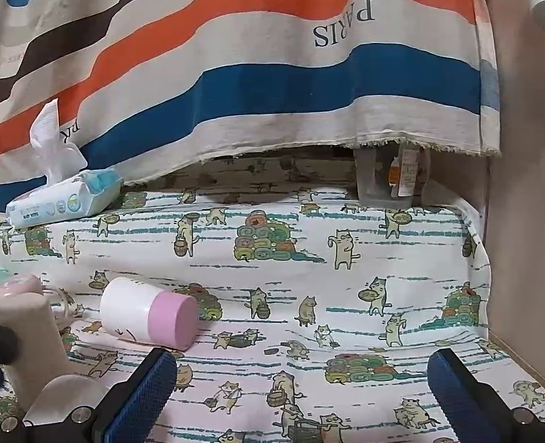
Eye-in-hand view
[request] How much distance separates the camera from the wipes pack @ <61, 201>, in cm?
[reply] Approximately 37.7 centimeters
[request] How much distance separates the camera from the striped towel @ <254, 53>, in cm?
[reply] Approximately 32.6 centimeters
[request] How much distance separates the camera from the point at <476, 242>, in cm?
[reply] Approximately 33.4 centimeters
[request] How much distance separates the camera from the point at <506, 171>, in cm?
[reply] Approximately 29.3 centimeters
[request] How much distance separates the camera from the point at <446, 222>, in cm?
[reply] Approximately 35.7 centimeters
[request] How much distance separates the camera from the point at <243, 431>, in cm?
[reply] Approximately 19.3 centimeters
